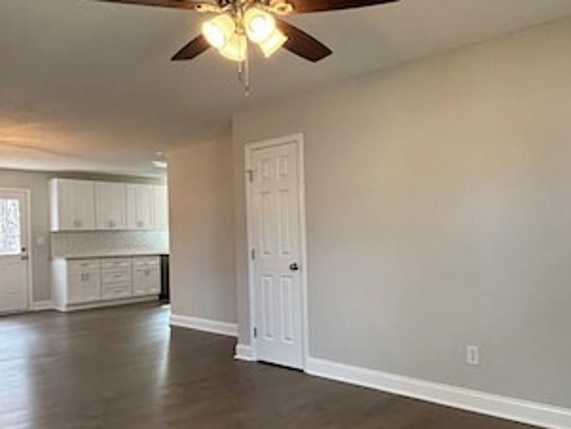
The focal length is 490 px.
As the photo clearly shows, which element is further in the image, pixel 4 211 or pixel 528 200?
pixel 4 211

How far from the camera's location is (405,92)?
12.5 ft

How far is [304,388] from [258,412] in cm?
65

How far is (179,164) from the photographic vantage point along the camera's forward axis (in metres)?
7.17

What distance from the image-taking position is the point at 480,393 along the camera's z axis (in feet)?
11.1

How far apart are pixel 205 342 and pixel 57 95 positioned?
3182 millimetres

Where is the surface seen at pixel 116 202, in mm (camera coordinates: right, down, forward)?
(-3203, -207, 9435)

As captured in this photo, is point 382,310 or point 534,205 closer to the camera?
point 534,205

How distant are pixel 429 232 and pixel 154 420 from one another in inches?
93.9

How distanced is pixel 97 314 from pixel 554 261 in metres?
7.08

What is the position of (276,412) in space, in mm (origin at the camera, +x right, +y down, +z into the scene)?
(-66, 1426, 3463)

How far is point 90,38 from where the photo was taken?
322cm

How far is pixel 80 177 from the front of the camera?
9.37 metres

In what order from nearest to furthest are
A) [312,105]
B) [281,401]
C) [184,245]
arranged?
[281,401] < [312,105] < [184,245]

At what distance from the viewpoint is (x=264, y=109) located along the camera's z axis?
4854 mm

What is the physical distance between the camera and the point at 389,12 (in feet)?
9.61

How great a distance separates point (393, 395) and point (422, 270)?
1.00 meters

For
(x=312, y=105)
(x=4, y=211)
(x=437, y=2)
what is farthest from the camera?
(x=4, y=211)

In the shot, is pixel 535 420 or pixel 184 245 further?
pixel 184 245

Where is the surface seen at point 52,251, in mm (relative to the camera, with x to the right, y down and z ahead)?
(-4223, 695, 8956)

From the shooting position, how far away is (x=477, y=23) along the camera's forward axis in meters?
3.12

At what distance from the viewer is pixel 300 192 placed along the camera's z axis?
14.8 feet

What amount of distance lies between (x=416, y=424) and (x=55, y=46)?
3.45m
